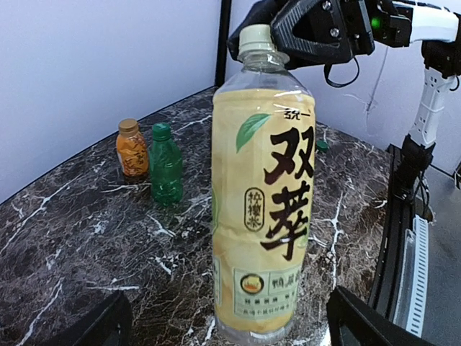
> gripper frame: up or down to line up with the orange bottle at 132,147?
Move the gripper down.
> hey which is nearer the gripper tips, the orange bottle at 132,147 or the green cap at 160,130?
That would be the green cap.
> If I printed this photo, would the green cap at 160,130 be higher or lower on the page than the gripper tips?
In the photo, the green cap at 160,130 appears higher than the gripper tips.
